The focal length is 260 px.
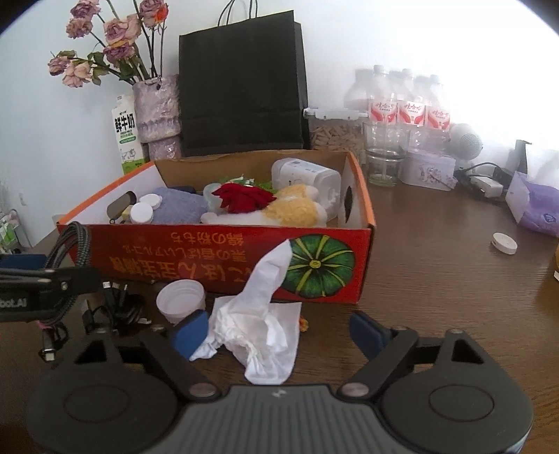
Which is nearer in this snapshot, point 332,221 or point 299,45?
point 332,221

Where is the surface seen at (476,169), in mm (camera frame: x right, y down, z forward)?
(442, -186, 441)

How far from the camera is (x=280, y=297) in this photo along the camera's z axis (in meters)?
0.21

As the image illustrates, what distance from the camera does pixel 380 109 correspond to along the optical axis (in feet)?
1.39

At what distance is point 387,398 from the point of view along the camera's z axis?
0.05 m

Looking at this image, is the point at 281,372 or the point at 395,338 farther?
the point at 281,372

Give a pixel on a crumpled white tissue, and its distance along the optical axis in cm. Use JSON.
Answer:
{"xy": [259, 332], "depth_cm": 16.1}

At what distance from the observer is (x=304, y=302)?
208 millimetres

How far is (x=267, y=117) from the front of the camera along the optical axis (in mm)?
437

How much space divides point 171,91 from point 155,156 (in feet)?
0.52

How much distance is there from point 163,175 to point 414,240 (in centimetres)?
40.4

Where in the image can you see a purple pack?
[538,206]

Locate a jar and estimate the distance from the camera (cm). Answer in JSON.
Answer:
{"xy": [334, 134], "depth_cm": 43.6}

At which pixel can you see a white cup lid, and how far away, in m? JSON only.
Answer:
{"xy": [180, 300], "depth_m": 0.197}

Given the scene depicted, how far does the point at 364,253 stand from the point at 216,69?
1.526 ft

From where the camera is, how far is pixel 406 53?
0.38 m

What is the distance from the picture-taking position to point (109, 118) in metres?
0.60

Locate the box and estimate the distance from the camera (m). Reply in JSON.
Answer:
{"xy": [227, 255], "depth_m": 0.191}

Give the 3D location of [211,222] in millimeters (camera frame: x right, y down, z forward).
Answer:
(-64, -27, 234)

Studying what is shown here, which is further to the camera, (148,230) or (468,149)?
(468,149)

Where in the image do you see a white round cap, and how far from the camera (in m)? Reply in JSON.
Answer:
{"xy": [503, 243], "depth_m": 0.243}

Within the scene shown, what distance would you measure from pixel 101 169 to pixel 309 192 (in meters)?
0.83

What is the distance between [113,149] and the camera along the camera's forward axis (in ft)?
2.17
